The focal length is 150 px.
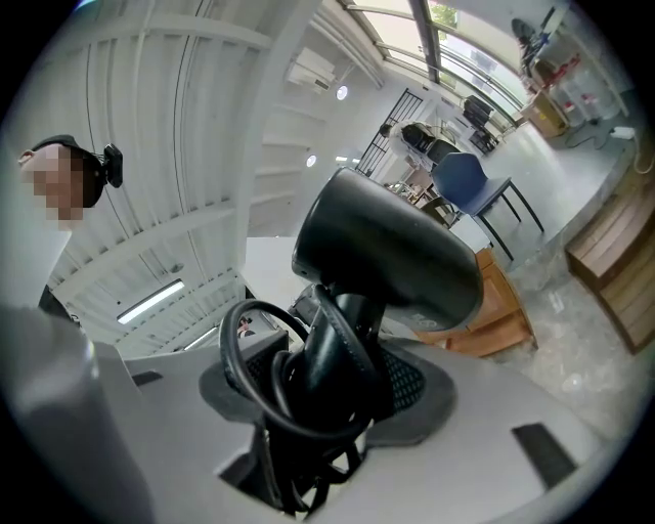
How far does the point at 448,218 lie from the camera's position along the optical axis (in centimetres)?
126.7

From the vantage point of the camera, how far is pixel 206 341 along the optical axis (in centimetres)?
373.8

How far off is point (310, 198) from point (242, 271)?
260.29 inches

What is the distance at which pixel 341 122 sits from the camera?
215.91 inches

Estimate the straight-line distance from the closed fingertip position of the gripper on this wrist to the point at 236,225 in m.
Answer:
2.462

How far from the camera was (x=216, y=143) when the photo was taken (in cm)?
122.6

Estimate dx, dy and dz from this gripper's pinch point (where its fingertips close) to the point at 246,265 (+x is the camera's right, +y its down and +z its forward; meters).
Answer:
(-1.835, 0.124, 3.138)

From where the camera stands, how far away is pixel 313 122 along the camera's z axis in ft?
17.246

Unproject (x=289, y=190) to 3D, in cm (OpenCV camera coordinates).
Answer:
(-203.2, -350.0, 759.9)

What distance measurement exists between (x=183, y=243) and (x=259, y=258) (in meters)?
1.998

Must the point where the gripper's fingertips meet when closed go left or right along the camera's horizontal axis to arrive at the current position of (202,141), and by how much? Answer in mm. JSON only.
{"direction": "left", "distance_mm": 1275}

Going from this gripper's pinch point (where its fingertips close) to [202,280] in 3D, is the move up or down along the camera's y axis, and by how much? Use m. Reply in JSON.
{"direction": "down", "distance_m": 0.426}

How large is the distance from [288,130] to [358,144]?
304.8cm

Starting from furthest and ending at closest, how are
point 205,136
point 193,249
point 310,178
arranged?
1. point 310,178
2. point 193,249
3. point 205,136

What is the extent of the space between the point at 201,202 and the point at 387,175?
6783 millimetres

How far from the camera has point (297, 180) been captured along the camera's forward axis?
295.90 inches

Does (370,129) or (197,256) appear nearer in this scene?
(197,256)

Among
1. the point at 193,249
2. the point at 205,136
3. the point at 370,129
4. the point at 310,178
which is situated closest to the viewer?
the point at 205,136

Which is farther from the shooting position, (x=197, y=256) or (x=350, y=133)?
(x=350, y=133)

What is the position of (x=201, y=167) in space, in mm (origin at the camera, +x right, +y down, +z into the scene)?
(-1410, -1006, 1286)

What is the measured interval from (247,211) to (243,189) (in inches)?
15.63

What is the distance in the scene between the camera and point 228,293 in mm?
3948

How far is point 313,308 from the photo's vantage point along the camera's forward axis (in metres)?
2.612

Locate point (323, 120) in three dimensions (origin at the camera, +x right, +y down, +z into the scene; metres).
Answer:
(-0.179, -6.043, 5.477)

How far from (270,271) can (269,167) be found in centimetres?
469.9

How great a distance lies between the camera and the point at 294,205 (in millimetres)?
8652

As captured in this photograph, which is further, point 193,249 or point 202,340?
point 202,340
